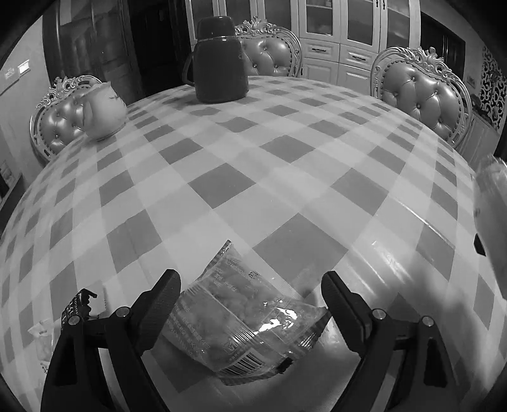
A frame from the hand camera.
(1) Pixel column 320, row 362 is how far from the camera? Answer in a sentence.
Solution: The distance from the camera to pixel column 320, row 362 comes out to 0.09 m.
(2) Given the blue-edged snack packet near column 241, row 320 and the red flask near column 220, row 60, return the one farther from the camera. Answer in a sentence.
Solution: Looking at the blue-edged snack packet near column 241, row 320 and the red flask near column 220, row 60, the one further back is the red flask.
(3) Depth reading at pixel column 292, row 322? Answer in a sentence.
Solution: Pixel column 292, row 322 is at a depth of 0.09 m.
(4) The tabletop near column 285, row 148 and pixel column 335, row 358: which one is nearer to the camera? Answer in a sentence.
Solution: The nearer to the camera, of the tabletop near column 285, row 148 and pixel column 335, row 358, is pixel column 335, row 358.
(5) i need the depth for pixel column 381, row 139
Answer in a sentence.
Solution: As far as I can tell, pixel column 381, row 139 is 0.27 m from the camera.
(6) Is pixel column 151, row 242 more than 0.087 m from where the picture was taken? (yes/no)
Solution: Yes.
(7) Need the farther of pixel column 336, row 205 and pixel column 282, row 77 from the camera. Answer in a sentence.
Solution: In terms of distance to the camera, between pixel column 336, row 205 and pixel column 282, row 77 the larger belongs to pixel column 282, row 77.
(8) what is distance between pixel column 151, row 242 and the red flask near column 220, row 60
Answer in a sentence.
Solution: The distance from pixel column 151, row 242 to the red flask near column 220, row 60 is 0.41 m.
